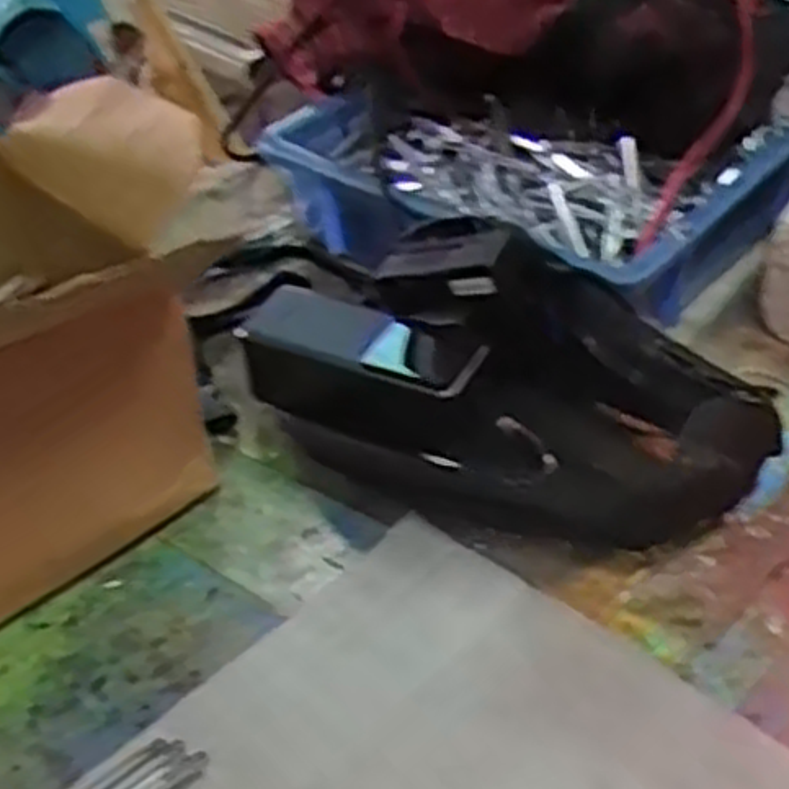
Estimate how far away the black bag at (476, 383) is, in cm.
62.7
